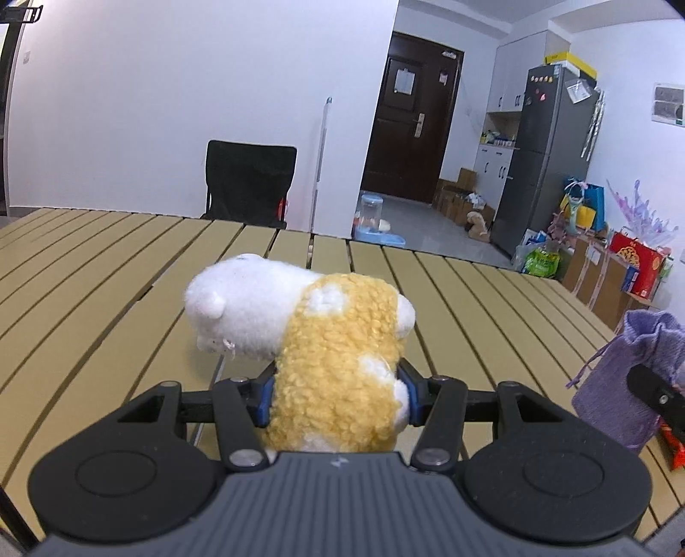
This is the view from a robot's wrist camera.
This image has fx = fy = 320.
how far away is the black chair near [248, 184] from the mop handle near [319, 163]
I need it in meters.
Roughly 0.543 meters.
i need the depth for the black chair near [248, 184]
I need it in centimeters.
Roughly 115.2 centimeters.
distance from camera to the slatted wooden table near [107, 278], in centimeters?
Roughly 29.9 centimeters.
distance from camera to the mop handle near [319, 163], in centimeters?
Roughly 156.9 centimeters.
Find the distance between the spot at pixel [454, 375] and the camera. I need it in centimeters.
Roughly 26.6 centimeters.
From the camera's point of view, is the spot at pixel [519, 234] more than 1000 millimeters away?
Yes.
